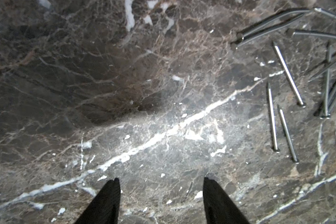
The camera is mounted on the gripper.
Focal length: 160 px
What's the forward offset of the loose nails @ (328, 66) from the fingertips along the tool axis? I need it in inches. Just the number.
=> 3.4
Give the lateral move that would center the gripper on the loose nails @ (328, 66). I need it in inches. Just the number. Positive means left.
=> -6.4
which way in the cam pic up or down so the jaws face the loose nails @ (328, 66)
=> up
